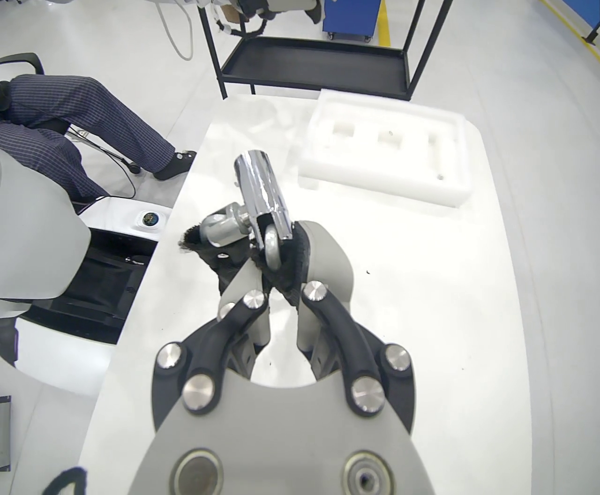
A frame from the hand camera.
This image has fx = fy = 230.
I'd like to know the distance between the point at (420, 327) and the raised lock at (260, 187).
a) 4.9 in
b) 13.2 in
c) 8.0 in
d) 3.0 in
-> b
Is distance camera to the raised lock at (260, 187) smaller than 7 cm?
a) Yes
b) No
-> b
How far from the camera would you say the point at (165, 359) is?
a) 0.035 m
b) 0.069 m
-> b
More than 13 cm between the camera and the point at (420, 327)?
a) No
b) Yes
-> b
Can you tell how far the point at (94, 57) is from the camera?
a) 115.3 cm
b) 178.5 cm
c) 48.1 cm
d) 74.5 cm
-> b
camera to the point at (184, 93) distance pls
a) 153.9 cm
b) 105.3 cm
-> a
